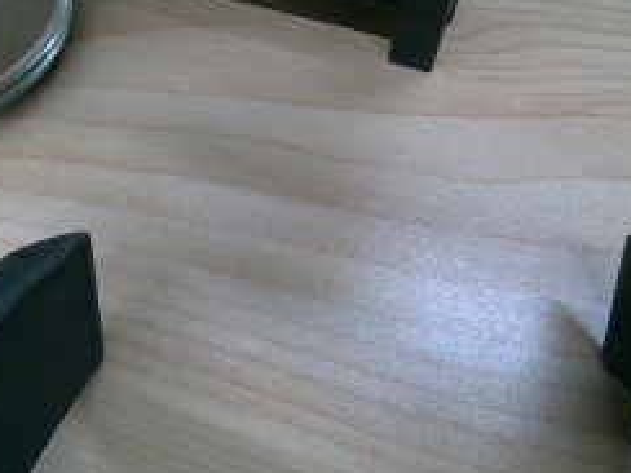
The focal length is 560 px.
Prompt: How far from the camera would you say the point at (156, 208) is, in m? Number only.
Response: 0.143

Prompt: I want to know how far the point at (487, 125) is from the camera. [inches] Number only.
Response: 6.1

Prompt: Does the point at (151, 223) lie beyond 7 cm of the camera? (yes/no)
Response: yes

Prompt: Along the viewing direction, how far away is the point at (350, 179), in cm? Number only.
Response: 14.7

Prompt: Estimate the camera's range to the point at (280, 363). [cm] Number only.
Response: 12.8

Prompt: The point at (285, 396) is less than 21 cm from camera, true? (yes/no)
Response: yes

